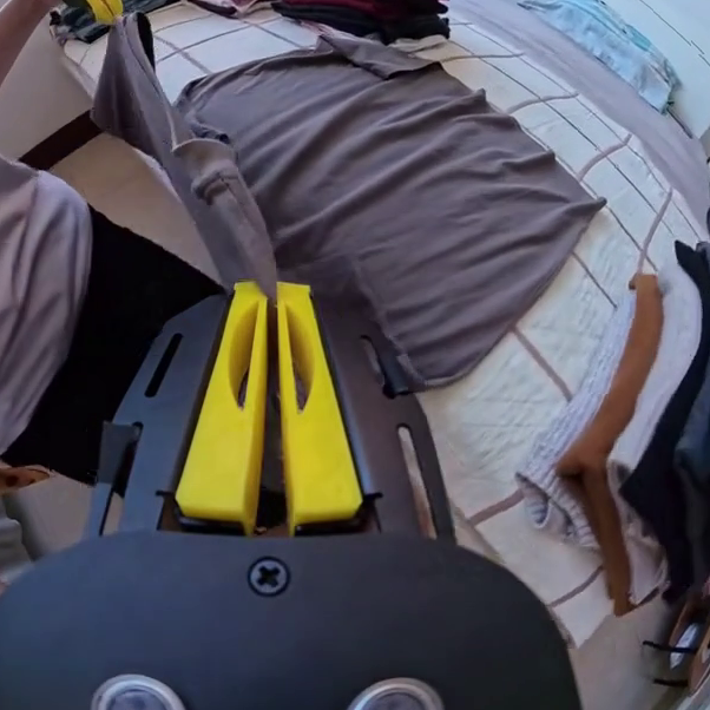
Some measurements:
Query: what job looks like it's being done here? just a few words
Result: folding clothes on a bed
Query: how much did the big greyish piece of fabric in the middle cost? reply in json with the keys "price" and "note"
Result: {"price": null, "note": "can't tell the price from a photo"}
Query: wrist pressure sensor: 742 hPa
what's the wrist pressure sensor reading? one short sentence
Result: the wrist pressure sensor reads 742 hPa.
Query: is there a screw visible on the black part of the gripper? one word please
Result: yes
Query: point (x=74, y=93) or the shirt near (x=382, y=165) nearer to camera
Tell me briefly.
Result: The shirt near (x=382, y=165), it seems.
